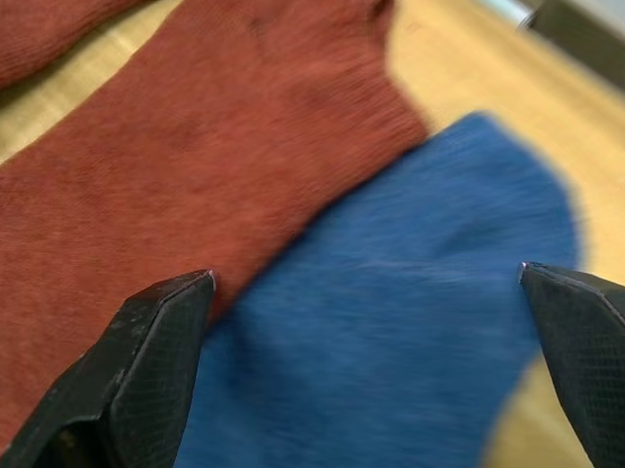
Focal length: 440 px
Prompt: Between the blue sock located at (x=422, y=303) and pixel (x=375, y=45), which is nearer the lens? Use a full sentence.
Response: In the depth comparison of pixel (x=375, y=45) and the blue sock located at (x=422, y=303), the closer one is the blue sock located at (x=422, y=303).

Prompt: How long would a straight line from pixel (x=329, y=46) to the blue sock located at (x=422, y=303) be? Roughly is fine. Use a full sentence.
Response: The segment joining pixel (x=329, y=46) and the blue sock located at (x=422, y=303) has a length of 8 cm.

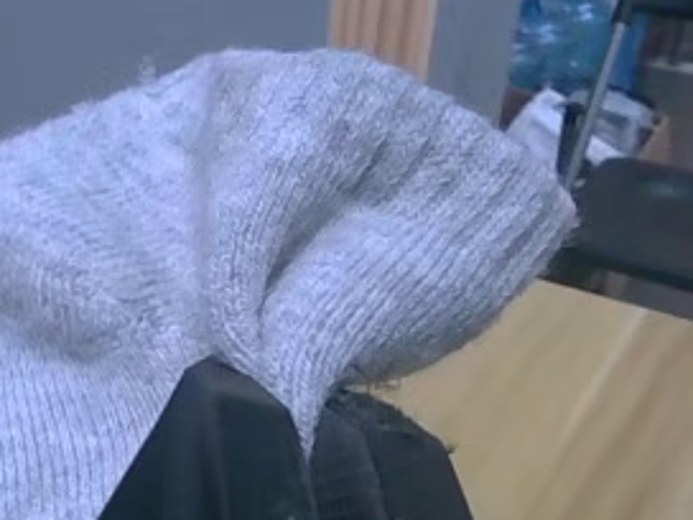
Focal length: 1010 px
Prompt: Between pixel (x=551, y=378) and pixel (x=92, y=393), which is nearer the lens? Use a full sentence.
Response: In the depth comparison of pixel (x=92, y=393) and pixel (x=551, y=378), the closer one is pixel (x=92, y=393).

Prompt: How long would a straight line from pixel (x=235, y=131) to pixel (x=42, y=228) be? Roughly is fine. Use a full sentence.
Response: The segment joining pixel (x=235, y=131) and pixel (x=42, y=228) has a length of 3 cm.

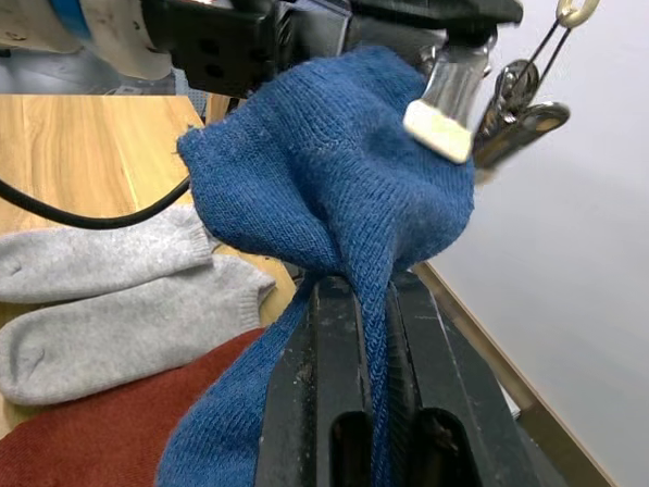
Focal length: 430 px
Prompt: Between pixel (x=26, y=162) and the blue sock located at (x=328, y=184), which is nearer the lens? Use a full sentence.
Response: In the depth comparison of the blue sock located at (x=328, y=184) and pixel (x=26, y=162), the closer one is the blue sock located at (x=328, y=184).

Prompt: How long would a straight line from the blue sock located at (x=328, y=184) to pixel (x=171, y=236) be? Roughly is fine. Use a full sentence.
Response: The segment joining the blue sock located at (x=328, y=184) and pixel (x=171, y=236) has a length of 28 cm.

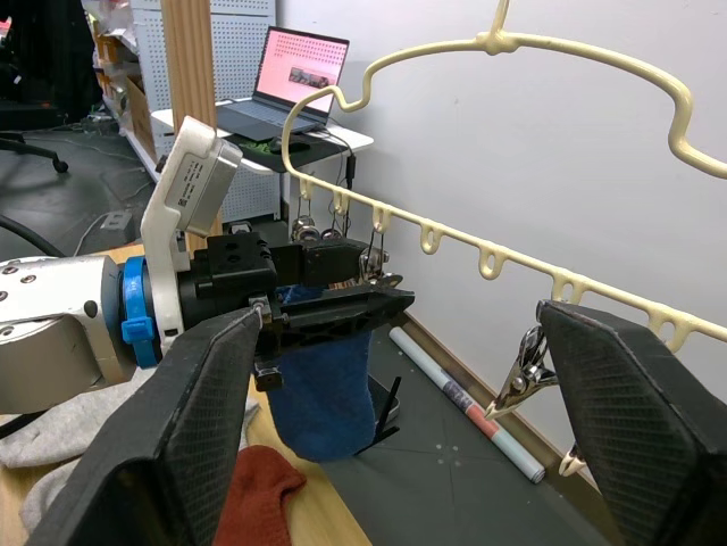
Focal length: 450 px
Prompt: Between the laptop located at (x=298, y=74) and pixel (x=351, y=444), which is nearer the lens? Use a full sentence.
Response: In the depth comparison of pixel (x=351, y=444) and the laptop located at (x=298, y=74), the closer one is pixel (x=351, y=444).

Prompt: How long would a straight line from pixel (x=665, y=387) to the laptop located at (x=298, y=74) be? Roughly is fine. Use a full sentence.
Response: The segment joining pixel (x=665, y=387) and the laptop located at (x=298, y=74) has a length of 134 cm.

